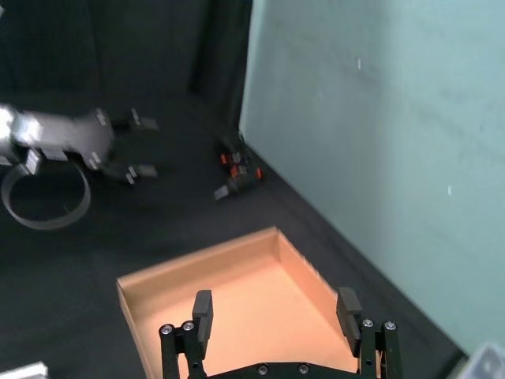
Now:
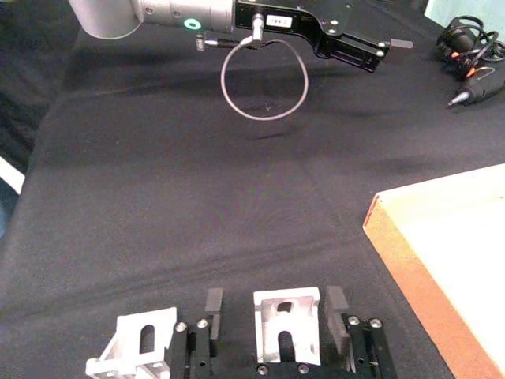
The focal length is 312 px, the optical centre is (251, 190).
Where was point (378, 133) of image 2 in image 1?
[155, 223]
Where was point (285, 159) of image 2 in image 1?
[69, 253]
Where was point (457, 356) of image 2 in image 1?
out of view
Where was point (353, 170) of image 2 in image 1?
[126, 257]
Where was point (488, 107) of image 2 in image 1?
[243, 196]
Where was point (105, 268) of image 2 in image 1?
out of view
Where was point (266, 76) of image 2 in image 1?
[71, 177]
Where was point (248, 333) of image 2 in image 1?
out of view
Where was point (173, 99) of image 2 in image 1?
out of view
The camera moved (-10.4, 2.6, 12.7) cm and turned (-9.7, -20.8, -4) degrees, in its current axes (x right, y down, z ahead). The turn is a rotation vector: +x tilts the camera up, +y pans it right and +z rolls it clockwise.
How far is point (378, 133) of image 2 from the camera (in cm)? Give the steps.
Match in image 1: (155, 223)
Lens distortion: small
Without the rotation = (155, 223) rotated by (9.7, 20.8, 4) degrees = (271, 167)
Parallax in x = 271 − 378 = -107 px
Pixels from centre = 271 − 251 = 20 px
Depth = (focal length × move right − pixels from centre × move ahead) ÷ parallax = (312 × (-10.4) − 20 × 12.7) ÷ (-107) = (-3244.8 − 254) ÷ (-107) = -3498.8 ÷ (-107) = 32.7 cm
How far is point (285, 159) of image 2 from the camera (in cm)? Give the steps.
Match in image 1: (69, 253)
Lens distortion: small
Without the rotation = (69, 253) rotated by (9.7, 20.8, 4) degrees = (199, 187)
Parallax in x = 199 − 285 = -86 px
Pixels from centre = 199 − 251 = -52 px
Depth = (focal length × move right − pixels from centre × move ahead) ÷ parallax = (312 × (-10.4) − (-52) × 12.7) ÷ (-86) = (-3244.8 − (-660.4)) ÷ (-86) = -2584.4 ÷ (-86) = 30.1 cm
